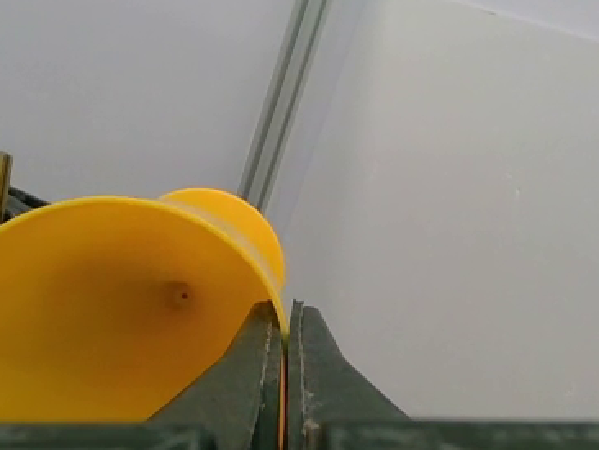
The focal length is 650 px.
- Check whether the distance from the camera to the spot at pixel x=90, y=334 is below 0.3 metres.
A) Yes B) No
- A
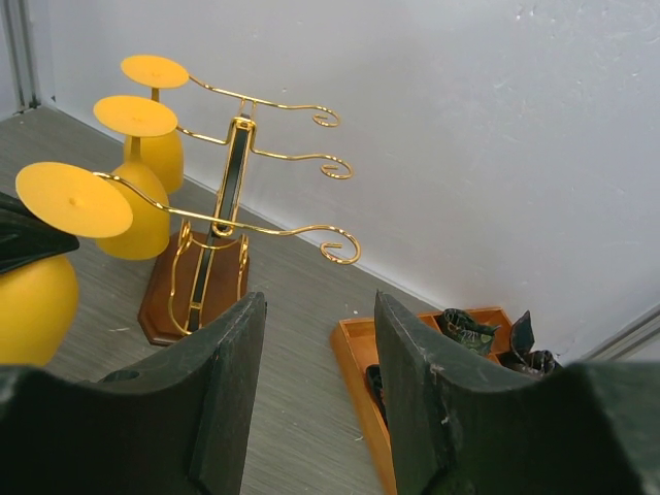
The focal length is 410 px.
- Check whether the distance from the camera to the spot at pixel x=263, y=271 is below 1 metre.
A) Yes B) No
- A
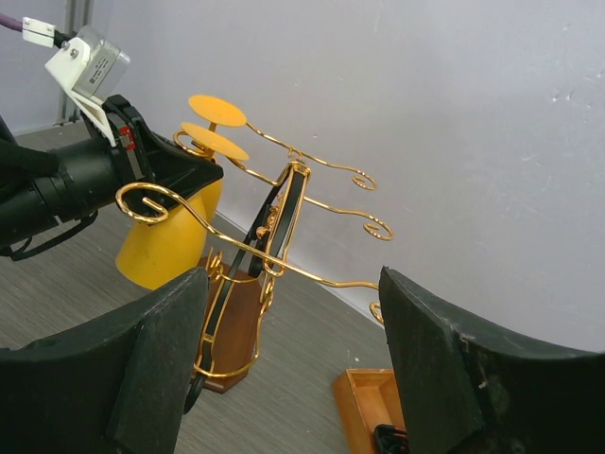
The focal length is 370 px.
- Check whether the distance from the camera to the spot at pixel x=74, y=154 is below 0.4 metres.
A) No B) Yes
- B
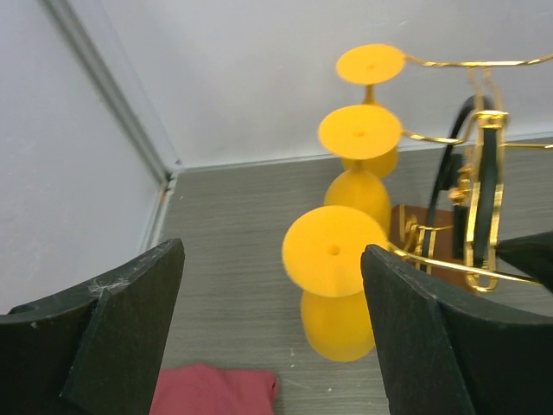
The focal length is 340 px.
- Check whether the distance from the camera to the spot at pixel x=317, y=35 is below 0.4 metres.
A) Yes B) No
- B
